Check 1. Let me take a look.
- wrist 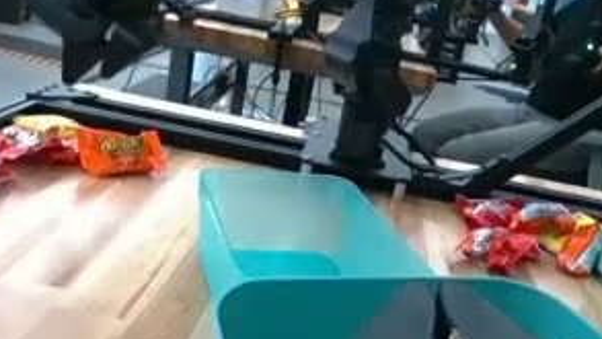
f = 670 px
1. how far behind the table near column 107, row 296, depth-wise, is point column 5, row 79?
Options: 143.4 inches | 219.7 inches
143.4 inches
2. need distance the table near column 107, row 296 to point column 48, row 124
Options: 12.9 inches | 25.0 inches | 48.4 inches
12.9 inches
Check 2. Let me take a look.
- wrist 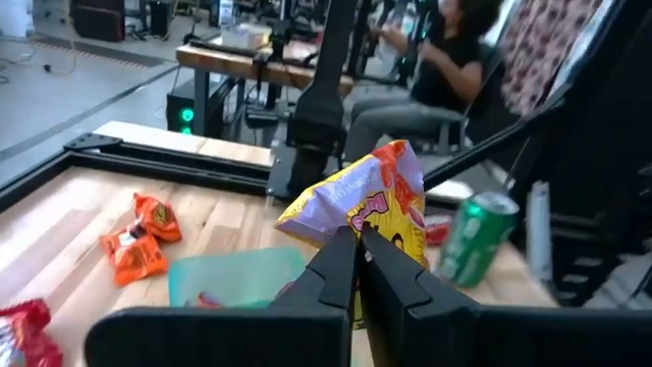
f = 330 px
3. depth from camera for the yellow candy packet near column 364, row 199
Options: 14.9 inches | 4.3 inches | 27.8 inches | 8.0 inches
4.3 inches
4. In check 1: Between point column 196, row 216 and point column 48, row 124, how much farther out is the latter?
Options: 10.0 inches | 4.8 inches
4.8 inches
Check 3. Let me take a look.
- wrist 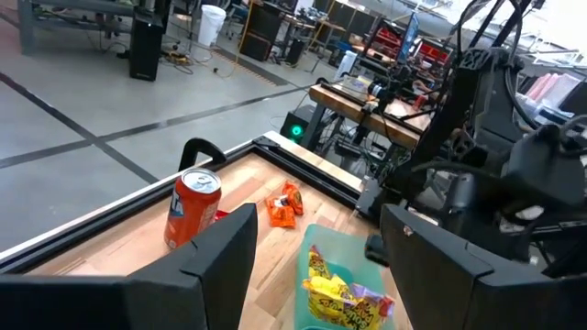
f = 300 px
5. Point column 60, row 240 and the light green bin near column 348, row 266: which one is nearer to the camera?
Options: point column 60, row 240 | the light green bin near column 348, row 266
point column 60, row 240
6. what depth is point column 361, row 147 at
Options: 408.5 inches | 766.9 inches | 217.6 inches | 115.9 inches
115.9 inches
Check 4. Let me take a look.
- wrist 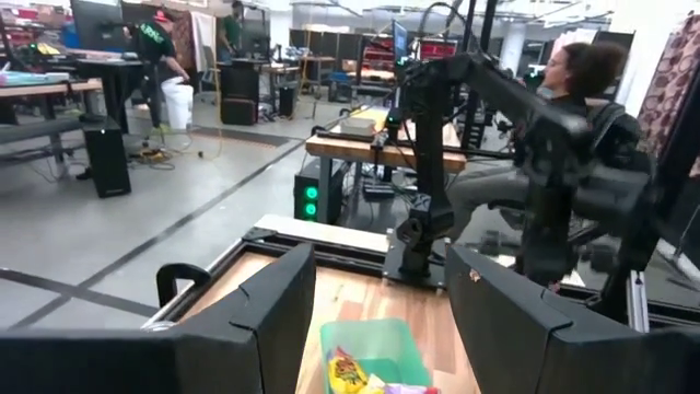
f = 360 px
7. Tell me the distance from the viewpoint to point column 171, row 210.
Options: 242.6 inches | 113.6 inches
113.6 inches
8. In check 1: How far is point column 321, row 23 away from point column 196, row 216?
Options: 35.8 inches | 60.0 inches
60.0 inches
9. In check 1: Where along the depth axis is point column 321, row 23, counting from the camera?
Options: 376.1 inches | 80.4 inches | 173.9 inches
80.4 inches
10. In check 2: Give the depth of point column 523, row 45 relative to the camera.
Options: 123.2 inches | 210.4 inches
123.2 inches
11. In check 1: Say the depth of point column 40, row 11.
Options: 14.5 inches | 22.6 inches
22.6 inches
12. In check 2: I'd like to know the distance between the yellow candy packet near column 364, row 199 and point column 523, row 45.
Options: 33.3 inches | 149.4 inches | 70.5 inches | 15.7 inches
149.4 inches
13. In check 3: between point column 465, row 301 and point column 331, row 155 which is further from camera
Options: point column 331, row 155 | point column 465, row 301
point column 331, row 155
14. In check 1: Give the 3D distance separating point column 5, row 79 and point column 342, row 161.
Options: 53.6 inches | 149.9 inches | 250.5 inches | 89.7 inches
149.9 inches
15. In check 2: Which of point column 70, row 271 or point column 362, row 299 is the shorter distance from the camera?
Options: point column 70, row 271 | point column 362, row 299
point column 362, row 299
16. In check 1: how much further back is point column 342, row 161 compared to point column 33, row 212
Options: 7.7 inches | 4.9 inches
7.7 inches
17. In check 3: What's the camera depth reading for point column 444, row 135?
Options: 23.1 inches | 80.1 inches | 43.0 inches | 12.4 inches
23.1 inches
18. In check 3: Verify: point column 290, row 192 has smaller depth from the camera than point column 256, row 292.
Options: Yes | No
No
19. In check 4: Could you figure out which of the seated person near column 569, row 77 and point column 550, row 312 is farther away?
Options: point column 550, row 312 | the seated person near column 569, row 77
the seated person near column 569, row 77
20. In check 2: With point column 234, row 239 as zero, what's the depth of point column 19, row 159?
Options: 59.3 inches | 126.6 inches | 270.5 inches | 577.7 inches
59.3 inches
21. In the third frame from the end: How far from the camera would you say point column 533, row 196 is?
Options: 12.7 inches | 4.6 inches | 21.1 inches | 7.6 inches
21.1 inches
